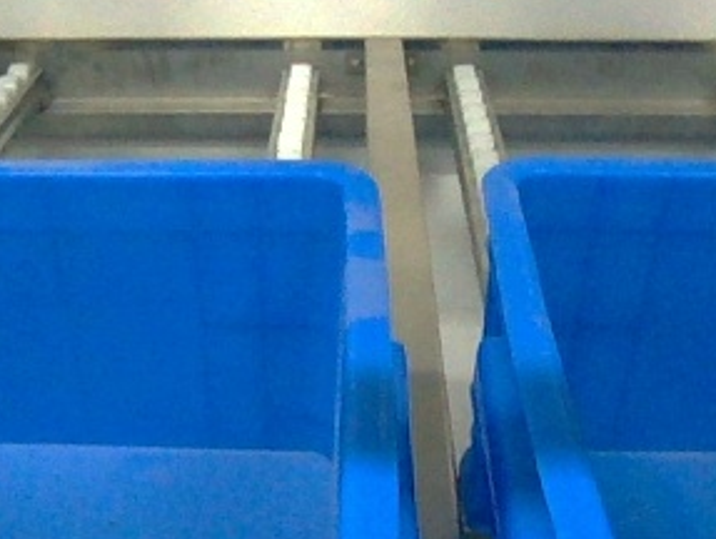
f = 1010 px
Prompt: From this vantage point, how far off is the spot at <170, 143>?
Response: 1047mm from the camera.

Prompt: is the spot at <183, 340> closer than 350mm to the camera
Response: no

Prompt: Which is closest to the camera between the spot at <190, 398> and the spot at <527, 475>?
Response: That's the spot at <527, 475>.

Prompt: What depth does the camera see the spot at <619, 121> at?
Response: 1056mm from the camera.

